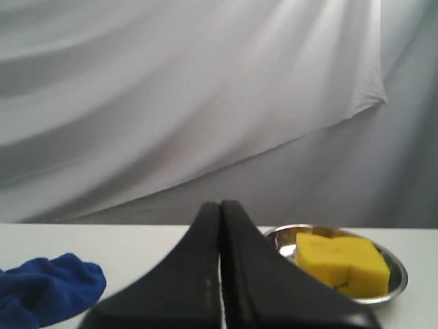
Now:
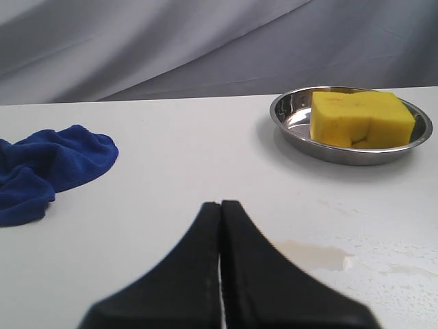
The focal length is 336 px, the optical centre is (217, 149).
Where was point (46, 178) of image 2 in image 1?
[32, 312]
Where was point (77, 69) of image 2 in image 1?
[75, 184]
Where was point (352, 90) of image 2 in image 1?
[333, 232]
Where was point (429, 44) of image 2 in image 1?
[403, 182]
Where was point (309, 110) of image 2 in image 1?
[294, 246]
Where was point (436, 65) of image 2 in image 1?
[412, 201]
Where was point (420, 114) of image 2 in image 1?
[396, 262]
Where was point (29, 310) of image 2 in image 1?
out of view
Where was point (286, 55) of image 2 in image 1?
[273, 183]
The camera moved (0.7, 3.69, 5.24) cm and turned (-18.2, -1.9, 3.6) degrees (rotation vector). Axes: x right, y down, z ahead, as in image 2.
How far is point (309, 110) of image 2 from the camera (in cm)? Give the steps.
In image 1: (294, 246)
Lens distortion: small
Without the rotation = (294, 246) rotated by (18.2, 1.9, -3.6) degrees = (305, 132)
Shift in y = 132 − 110 = 22 px
Pixels from centre = 132 − 149 = -17 px
Depth = (focal length × move down − pixels from centre × move ahead) ÷ shift = (336 × 3.69 − (-17) × 5.24) ÷ 22 = (1239.84 − (-89.08)) ÷ 22 = 1328.92 ÷ 22 = 60.4 cm
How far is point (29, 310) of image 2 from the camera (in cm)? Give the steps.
In image 1: out of view, so can't triangulate
Estimated depth ≈ 29.6 cm
